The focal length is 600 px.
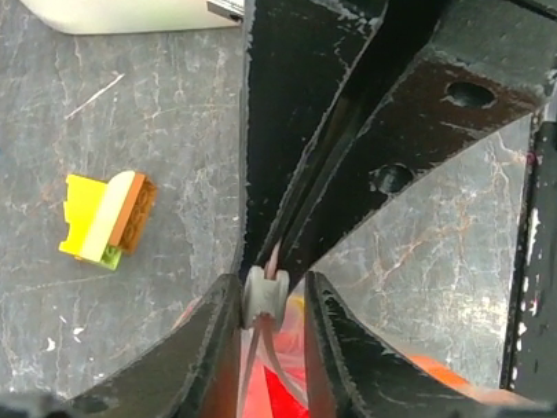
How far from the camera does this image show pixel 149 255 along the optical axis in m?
0.50

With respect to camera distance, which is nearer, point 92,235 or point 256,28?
point 256,28

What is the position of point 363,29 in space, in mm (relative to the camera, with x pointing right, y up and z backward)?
(13, 27, -88)

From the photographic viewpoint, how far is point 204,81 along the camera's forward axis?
0.55 metres

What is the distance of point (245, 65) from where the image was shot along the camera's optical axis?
109mm

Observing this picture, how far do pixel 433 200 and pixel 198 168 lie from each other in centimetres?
20.1

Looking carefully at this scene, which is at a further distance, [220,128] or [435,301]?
[220,128]

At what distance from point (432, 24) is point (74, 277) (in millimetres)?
462

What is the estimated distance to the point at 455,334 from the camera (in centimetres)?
44.5

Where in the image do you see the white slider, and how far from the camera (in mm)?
[264,292], 145 mm

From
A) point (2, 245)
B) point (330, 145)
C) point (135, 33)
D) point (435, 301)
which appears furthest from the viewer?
point (135, 33)

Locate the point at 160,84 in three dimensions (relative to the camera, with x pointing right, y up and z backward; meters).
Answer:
(-0.110, 0.116, -0.555)

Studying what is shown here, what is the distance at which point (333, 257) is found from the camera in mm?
478

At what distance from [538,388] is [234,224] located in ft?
0.86

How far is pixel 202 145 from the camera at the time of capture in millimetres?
528

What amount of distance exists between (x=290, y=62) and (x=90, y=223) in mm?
412

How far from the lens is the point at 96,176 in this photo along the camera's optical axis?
533 mm

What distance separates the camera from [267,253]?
0.476 ft
